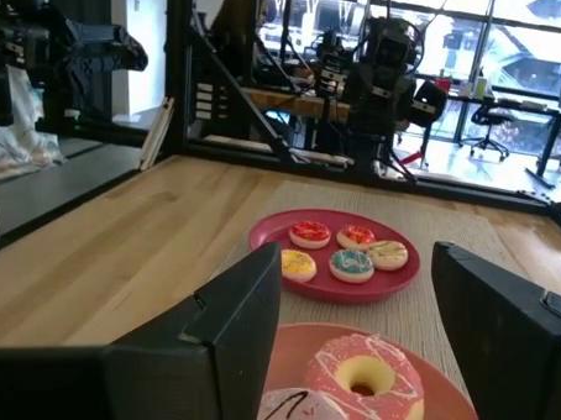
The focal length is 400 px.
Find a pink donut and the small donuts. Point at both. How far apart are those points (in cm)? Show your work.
Pink donut: pixel (361, 372), depth ~ 27.7 cm
Small donuts: pixel (351, 263), depth ~ 44.1 cm
Offset across the image ~ 4.8 cm
Depth offset = 44.1 - 27.7 = 16.4 cm
Total distance = sqrt(offset across the image**2 + depth offset**2) = sqrt(4.8**2 + 16.4**2) = 17.1 cm
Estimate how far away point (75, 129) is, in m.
0.797
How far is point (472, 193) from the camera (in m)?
0.774
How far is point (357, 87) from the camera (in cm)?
57.0
